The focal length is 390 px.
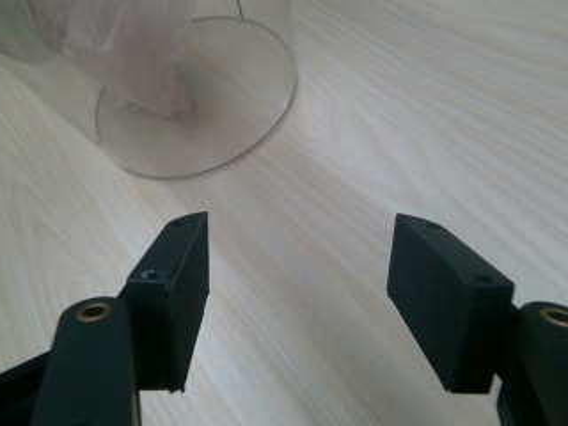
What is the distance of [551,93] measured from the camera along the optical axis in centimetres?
21.6

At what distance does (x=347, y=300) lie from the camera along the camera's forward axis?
18.1 centimetres

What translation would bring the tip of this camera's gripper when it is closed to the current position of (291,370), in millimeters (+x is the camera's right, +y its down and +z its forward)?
(1, 63, 58)

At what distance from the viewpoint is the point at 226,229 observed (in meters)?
0.207

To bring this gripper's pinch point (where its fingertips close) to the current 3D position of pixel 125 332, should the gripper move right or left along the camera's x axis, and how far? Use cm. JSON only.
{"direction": "left", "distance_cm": 2.8}

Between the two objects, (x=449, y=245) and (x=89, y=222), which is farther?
(x=89, y=222)

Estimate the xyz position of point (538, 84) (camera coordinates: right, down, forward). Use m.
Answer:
(0.140, -0.071, 0.220)

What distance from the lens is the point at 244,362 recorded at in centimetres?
17.5

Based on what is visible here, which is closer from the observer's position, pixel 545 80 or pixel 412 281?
pixel 412 281

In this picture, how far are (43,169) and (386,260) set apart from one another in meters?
0.222

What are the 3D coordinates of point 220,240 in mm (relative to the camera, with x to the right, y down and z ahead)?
(-34, 15, 204)

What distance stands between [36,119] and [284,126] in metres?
0.184

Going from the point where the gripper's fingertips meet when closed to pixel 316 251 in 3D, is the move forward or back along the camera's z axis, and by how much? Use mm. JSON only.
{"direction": "forward", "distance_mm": 81}

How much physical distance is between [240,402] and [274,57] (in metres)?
0.208

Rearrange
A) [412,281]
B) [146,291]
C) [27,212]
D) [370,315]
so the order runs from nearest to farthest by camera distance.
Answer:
1. [146,291]
2. [412,281]
3. [370,315]
4. [27,212]

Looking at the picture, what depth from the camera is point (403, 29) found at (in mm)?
253

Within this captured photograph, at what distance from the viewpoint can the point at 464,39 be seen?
0.242m

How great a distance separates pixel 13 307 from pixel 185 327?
18.2 cm

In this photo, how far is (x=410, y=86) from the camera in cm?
23.2

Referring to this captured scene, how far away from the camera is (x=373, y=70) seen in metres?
0.242

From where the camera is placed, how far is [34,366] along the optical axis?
61 mm

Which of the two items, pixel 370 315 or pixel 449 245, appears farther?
pixel 370 315

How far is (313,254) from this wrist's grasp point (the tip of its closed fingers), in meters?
0.083

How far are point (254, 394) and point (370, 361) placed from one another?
0.172ft

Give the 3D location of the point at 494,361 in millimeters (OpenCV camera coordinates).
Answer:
(40, 28, 75)

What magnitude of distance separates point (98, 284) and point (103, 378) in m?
0.170

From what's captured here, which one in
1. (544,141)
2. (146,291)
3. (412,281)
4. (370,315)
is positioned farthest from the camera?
(544,141)
